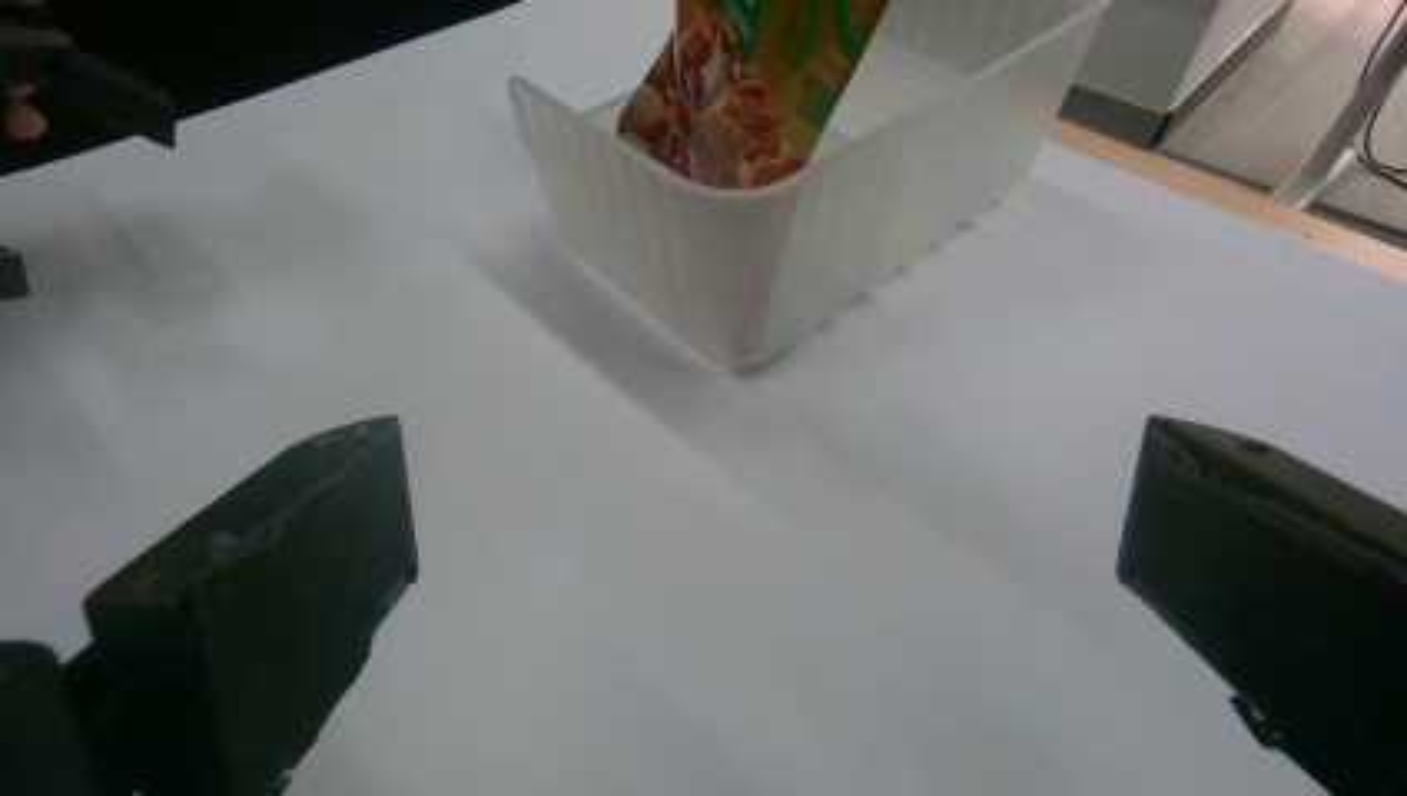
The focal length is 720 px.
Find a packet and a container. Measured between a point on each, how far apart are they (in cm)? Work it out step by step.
Packet: pixel (725, 114), depth ≈ 26.1 cm
Container: pixel (741, 263), depth ≈ 23.3 cm
Gap across the image ≈ 6.0 cm
Depth gap = 26.1 - 23.3 = 2.8 cm
Straight-line distance = √(gap across the image² + depth gap²) = √(6.0² + 2.8²) = 6.6 cm
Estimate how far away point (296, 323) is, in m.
0.316
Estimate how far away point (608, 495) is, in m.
0.254
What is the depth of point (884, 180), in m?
0.255
